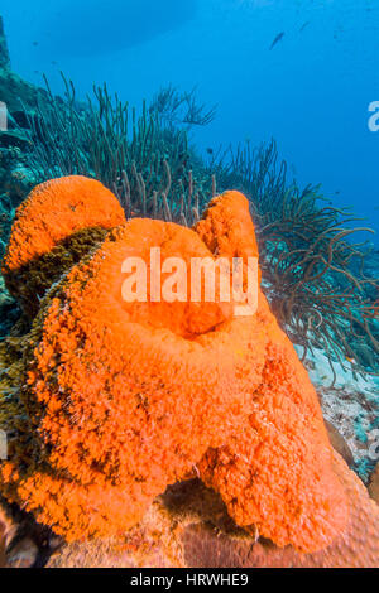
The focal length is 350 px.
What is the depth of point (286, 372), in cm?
68.7
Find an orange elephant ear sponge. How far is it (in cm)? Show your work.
Location: (274, 427)
Edge pixels: (226, 192), (302, 550)
Span in the image = sqrt((302 - 226)^2 + (550 - 192)^2) = 366 px
Physical span ≈ 65.0 cm
Distance from the camera = focal length * physical span / span in the image = 350 * 65.0 / 366 = 62.2 cm
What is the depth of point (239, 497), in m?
0.606
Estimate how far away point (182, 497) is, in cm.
70.2
